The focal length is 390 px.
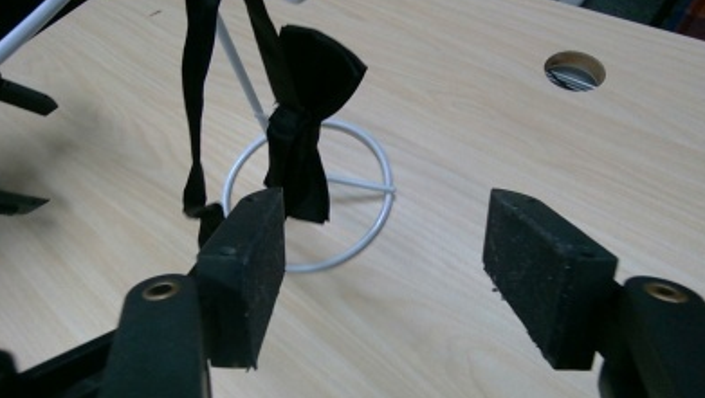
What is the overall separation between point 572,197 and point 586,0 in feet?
4.053

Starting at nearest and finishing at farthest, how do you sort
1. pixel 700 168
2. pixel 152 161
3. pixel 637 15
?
pixel 700 168 < pixel 152 161 < pixel 637 15

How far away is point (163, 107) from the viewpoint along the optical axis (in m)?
0.381

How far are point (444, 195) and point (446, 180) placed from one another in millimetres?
13

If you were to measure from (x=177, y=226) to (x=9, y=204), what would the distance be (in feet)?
0.415

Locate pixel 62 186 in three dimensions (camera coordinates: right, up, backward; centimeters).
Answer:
(-26.2, 1.1, -35.0)

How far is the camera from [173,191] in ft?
1.079

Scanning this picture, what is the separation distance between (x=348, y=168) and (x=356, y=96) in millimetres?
78

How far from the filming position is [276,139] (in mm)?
185

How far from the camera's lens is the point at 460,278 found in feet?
0.869

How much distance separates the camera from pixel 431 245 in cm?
27.8

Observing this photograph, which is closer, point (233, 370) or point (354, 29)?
point (233, 370)

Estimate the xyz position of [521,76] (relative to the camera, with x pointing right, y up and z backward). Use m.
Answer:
(0.149, 0.108, -0.342)

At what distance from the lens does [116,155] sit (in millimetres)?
358

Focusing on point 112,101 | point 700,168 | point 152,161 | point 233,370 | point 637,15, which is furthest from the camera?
point 637,15

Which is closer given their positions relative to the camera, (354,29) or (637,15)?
(354,29)

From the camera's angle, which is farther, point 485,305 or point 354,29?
point 354,29

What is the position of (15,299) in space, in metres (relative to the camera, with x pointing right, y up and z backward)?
(-0.258, -0.077, -0.298)

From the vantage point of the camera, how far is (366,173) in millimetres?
313

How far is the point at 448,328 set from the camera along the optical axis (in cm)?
25.0

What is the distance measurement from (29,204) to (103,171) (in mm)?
60

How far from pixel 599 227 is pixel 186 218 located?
307mm

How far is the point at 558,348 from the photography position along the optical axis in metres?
0.075
